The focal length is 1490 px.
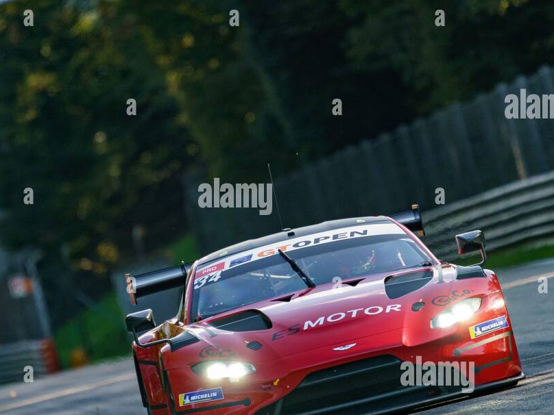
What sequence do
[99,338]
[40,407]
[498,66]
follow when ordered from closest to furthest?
1. [40,407]
2. [498,66]
3. [99,338]

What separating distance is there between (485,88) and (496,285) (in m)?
26.1

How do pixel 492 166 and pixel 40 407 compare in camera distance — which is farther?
pixel 492 166

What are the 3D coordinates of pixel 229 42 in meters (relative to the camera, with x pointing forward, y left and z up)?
(51.37, 1.64, 5.69)

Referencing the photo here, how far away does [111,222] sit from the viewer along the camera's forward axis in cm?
6326

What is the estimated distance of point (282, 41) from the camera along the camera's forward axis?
42.7 m

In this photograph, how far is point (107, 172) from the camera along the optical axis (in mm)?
60045

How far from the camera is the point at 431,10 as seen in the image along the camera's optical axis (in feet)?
116

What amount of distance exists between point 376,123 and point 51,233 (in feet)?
58.5

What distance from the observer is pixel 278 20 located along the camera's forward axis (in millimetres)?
42630

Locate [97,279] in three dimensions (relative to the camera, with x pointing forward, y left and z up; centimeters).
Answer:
(6140, 742, -299)

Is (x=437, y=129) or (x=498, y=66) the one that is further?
(x=498, y=66)

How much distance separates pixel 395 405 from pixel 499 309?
994 mm

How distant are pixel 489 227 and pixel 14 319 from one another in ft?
62.9

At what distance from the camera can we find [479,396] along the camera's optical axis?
31.7 ft

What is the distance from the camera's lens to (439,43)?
1381 inches

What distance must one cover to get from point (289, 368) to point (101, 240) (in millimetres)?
53781

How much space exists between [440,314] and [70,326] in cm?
4850

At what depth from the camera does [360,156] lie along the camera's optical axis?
32646 mm

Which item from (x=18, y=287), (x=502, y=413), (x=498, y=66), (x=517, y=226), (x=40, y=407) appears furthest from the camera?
(x=18, y=287)

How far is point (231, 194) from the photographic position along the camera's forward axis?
161 feet

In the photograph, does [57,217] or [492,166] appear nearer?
[492,166]

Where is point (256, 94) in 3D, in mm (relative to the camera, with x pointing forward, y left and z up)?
(49621, 698, 3756)
